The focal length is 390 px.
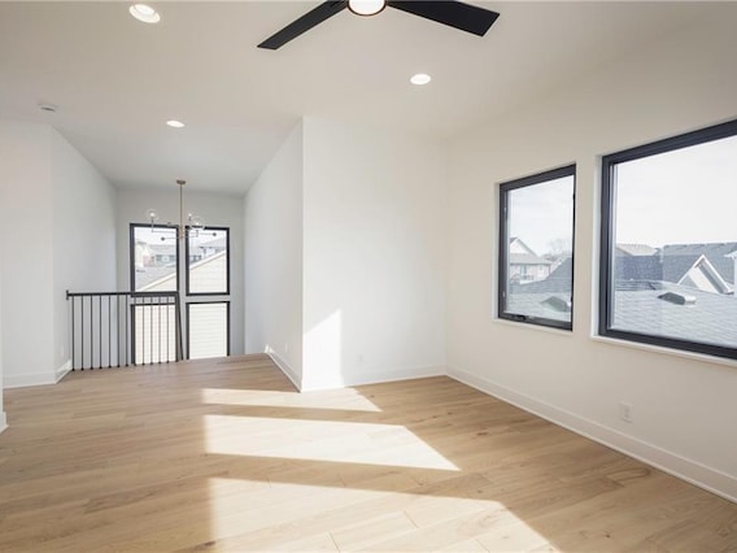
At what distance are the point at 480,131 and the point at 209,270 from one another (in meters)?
6.53

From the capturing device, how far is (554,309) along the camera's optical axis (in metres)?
3.51

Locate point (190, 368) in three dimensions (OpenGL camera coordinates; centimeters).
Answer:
(-233, -119, -503)

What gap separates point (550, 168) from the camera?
3.41 m

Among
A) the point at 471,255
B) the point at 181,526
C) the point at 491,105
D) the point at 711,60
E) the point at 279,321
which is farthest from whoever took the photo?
the point at 279,321

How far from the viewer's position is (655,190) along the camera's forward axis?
108 inches

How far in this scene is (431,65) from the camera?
2991 mm

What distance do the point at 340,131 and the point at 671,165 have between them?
2.94 meters

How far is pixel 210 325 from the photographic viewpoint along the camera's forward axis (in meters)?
8.50

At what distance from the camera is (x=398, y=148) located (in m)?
4.51

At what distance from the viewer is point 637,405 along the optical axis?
2.71m

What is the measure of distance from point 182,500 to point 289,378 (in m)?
2.36

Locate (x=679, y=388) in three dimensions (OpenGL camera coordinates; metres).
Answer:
(1.97, -0.71, -2.48)

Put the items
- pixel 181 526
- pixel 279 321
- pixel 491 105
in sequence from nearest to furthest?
1. pixel 181 526
2. pixel 491 105
3. pixel 279 321

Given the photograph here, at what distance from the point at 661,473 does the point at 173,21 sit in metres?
4.20

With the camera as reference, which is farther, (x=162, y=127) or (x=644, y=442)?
(x=162, y=127)

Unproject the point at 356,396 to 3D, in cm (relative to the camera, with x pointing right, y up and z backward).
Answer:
(-13, -122, -395)

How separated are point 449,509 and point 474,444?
85 centimetres

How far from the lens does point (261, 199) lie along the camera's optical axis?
6.48 metres

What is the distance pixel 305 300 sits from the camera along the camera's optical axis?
13.5 feet

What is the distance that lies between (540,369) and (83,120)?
16.9ft

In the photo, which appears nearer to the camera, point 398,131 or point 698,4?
point 698,4

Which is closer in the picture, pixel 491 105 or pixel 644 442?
pixel 644 442
